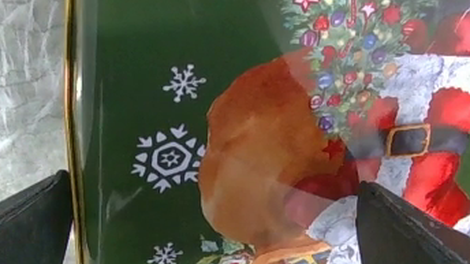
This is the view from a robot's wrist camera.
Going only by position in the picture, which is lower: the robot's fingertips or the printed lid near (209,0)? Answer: The robot's fingertips
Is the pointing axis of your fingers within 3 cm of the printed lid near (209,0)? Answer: Nope
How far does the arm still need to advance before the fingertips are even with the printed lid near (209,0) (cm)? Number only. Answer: 1.1
